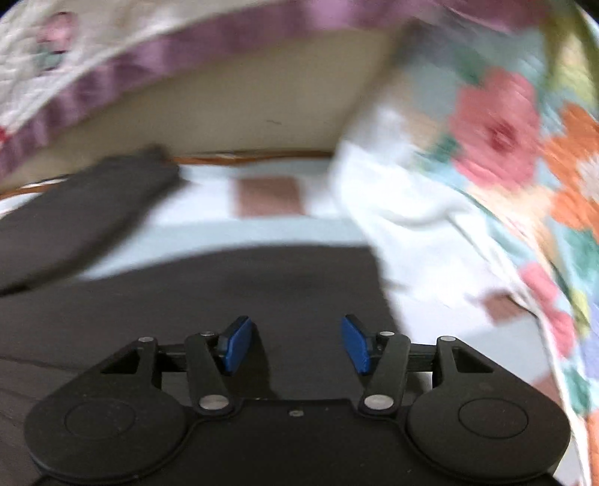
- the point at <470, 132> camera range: 247 millimeters
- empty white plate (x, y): Empty white plate not found
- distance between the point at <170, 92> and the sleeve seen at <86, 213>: 145 millimeters
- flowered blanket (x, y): <498, 150>
